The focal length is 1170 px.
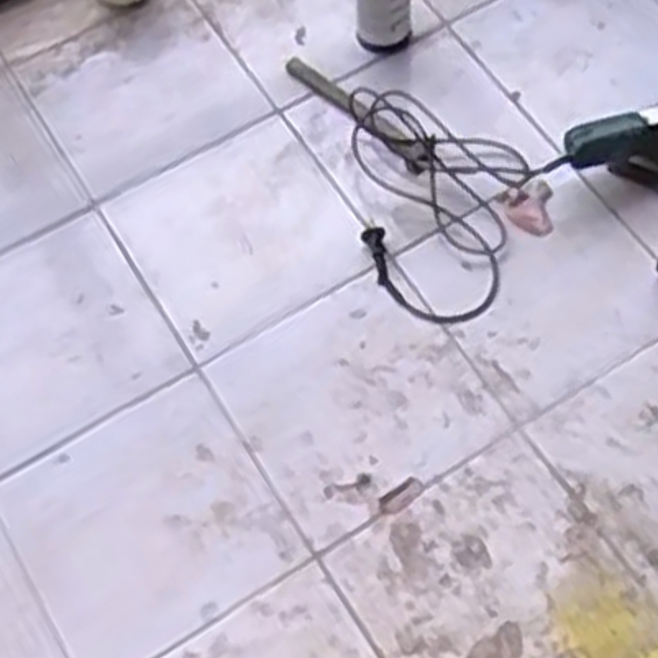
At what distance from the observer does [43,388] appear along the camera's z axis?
1.641 meters

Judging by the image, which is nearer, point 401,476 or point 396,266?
point 401,476

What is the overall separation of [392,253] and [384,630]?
541mm

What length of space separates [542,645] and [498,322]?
1.455 ft

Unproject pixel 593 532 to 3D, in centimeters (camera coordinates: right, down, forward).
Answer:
(33.2, 25.5, 146.7)

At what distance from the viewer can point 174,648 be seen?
1.438 meters

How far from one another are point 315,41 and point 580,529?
91.4 centimetres

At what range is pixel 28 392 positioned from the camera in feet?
5.382

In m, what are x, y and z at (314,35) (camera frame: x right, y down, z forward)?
(-0.024, -0.483, 1.915)

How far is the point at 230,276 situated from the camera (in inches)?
66.70

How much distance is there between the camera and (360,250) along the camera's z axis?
169.5 centimetres

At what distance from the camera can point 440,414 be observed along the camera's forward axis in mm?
1554

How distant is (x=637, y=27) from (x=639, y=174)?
13.66 inches

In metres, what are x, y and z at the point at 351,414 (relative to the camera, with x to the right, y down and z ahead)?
(0.031, 0.113, 1.562)

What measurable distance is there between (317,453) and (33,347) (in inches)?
17.69

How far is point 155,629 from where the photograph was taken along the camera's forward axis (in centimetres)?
145.3

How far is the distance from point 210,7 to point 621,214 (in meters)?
0.788

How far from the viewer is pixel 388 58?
73.70 inches

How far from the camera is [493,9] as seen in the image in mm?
1869

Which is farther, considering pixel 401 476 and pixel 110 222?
pixel 110 222
